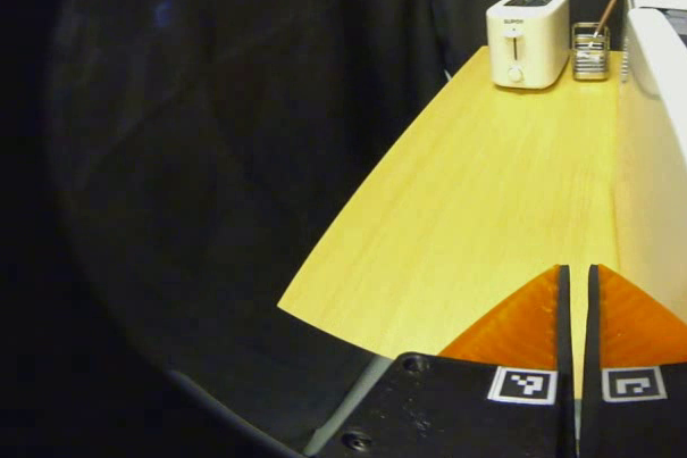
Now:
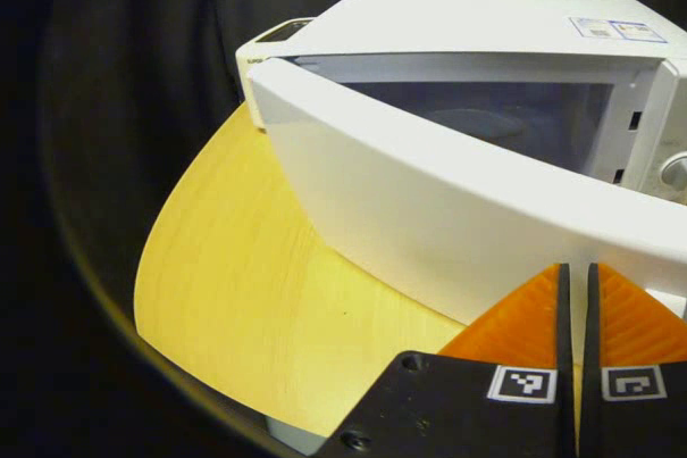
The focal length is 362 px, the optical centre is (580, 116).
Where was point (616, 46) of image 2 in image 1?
out of view
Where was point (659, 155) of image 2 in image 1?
out of view
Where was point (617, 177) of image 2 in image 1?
out of view
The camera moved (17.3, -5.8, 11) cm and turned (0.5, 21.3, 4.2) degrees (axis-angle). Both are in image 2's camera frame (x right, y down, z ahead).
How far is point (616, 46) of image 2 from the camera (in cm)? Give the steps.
Match in image 1: out of view, so can't triangulate
Estimated depth ≈ 29.0 cm
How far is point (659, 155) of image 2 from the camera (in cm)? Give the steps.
Match in image 1: out of view, so can't triangulate
Estimated depth ≈ 32.0 cm
